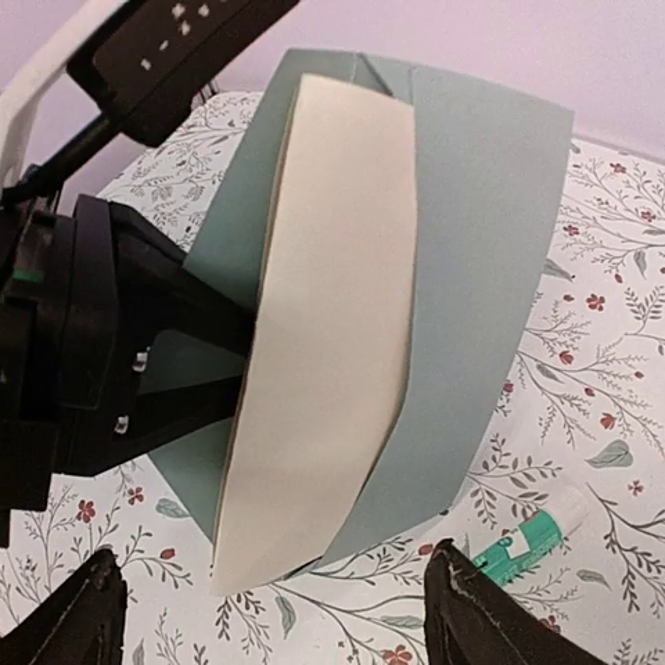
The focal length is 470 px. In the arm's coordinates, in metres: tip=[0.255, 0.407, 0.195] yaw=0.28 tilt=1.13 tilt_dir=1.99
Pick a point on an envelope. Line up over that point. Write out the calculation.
Envelope: at (493, 144)
Spot straight below the gripper: (363, 612)
Gap right in the picture ≈ 0.079 m
Gap up in the picture ≈ 0.105 m
Picture right, in the arm's axes = (cos(yaw), sin(yaw)) = (cos(0.28), sin(0.28)) = (0.961, 0.276)
Picture up, in the arm's axes = (-sin(yaw), cos(yaw)) = (-0.276, 0.961)
Move = gap right · picture right + gap up · picture up = 0.079 · (0.961, 0.276) + 0.105 · (-0.276, 0.961) = (0.047, 0.123) m
Goal = tip + move = (0.255, 0.407) + (0.047, 0.123) = (0.302, 0.530) m
Distance to move = √(0.047² + 0.123²) = 0.132 m
Lined up already (within 0.02 m)? 0.132 ≥ 0.02, so no
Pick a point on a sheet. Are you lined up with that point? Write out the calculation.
Sheet: at (601, 408)
Spot straight below the gripper: (363, 612)
Gap right in the picture ≈ 0.177 m
Gap up in the picture ≈ 0.099 m
Picture right, in the arm's axes = (cos(yaw), sin(yaw)) = (cos(0.28), sin(0.28)) = (0.961, 0.276)
Picture up, in the arm's axes = (-sin(yaw), cos(yaw)) = (-0.276, 0.961)
Move = gap right · picture right + gap up · picture up = 0.177 · (0.961, 0.276) + 0.099 · (-0.276, 0.961) = (0.143, 0.144) m
Goal = tip + move = (0.255, 0.407) + (0.143, 0.144) = (0.398, 0.551) m
Distance to move = √(0.143² + 0.144²) = 0.203 m
Lined up (within 0.02 m)? 0.203 ≥ 0.02, so no
